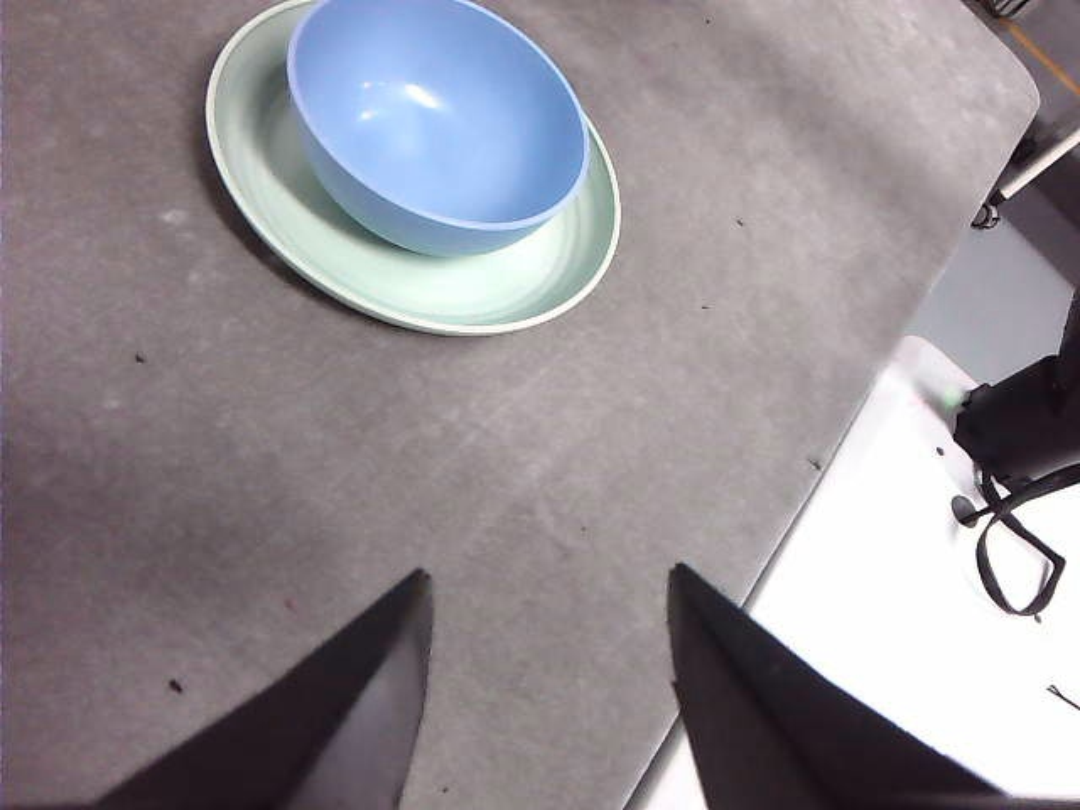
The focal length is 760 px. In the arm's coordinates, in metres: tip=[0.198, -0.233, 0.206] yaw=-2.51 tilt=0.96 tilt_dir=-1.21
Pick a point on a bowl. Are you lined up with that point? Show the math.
Bowl: pixel (441, 118)
Spot straight below the gripper: (369, 749)
Error right in the picture ≈ -0.003 m
Error up in the picture ≈ 0.301 m
Picture right, in the arm's axes = (cos(yaw), sin(yaw)) = (cos(-2.51), sin(-2.51)) = (-0.807, -0.590)
Picture up, in the arm's axes = (-sin(yaw), cos(yaw)) = (0.590, -0.807)
Move = error right · picture right + error up · picture up = -0.003 · (-0.807, -0.590) + 0.301 · (0.590, -0.807) = (0.180, -0.241) m
Goal = tip + move = (0.198, -0.233) + (0.180, -0.241) = (0.378, -0.474) m
Length of the move = √(0.180² + (-0.241)²) = 0.301 m
Lined up (within 0.02 m)? 0.301 ≥ 0.02, so no
